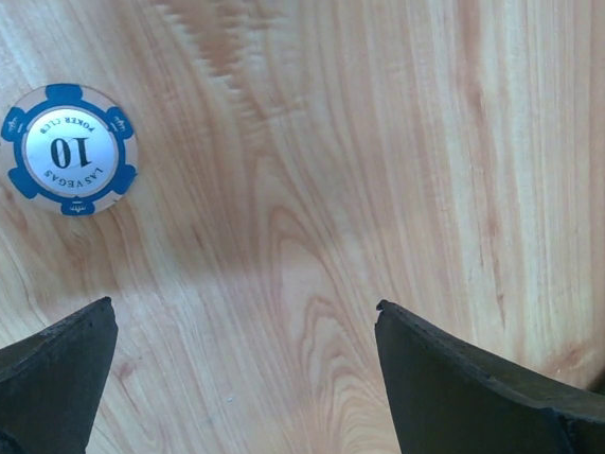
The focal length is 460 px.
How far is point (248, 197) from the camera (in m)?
0.161
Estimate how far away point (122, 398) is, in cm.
18.0
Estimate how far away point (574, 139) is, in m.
0.185
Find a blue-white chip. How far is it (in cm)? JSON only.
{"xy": [67, 131], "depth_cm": 13.7}
